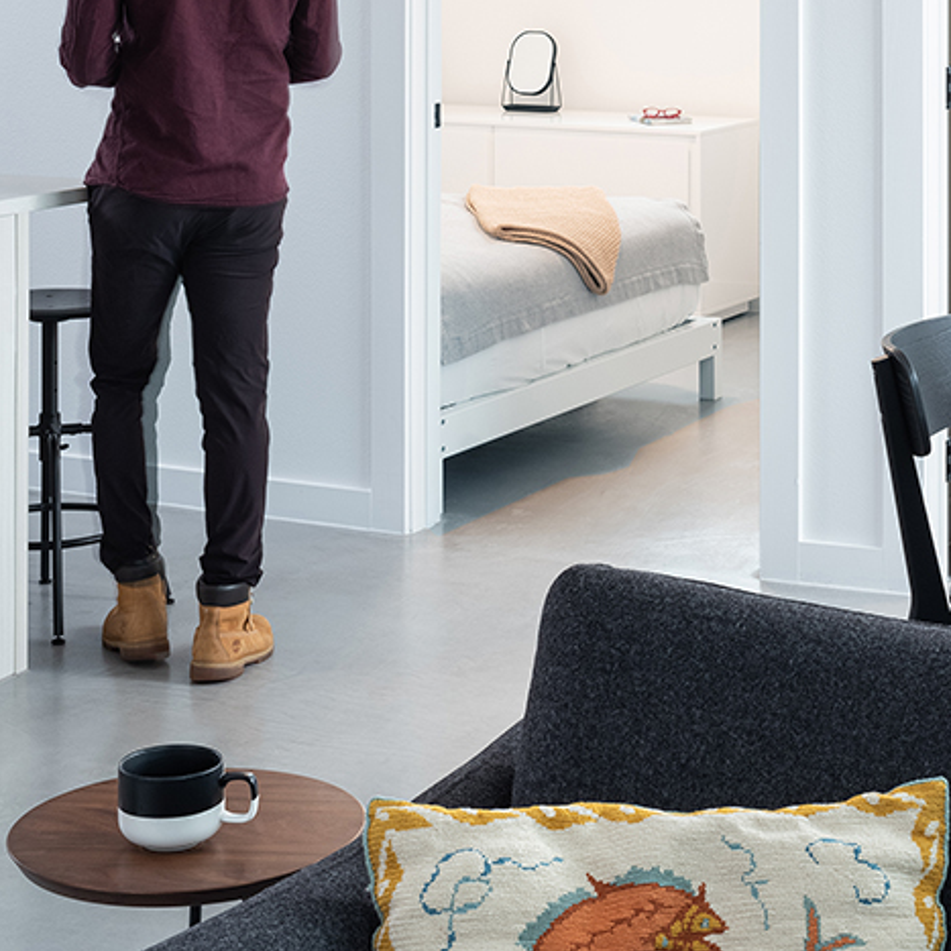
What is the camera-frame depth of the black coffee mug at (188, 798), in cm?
192.8
